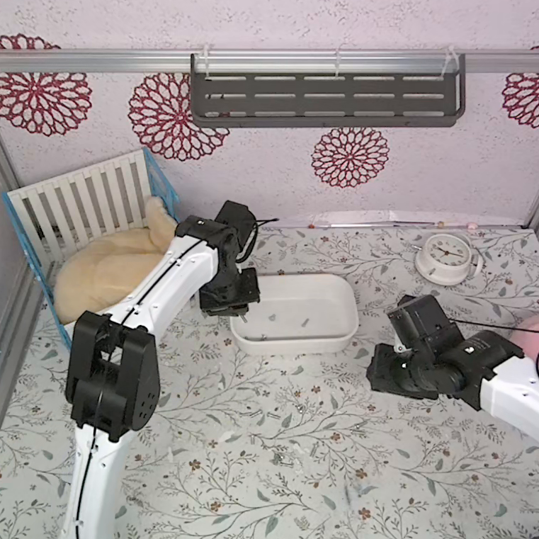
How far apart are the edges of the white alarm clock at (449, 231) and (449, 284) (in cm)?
12.1
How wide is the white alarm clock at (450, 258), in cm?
14.6
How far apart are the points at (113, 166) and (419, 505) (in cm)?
83.6
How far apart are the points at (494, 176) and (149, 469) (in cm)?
94.3
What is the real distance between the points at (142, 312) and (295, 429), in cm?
44.6
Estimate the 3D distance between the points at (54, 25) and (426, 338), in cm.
80.6
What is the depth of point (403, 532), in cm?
82.0
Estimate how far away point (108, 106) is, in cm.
104.0
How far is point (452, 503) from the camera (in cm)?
84.6
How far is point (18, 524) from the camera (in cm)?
82.7
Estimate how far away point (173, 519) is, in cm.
83.3
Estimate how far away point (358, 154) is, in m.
1.151
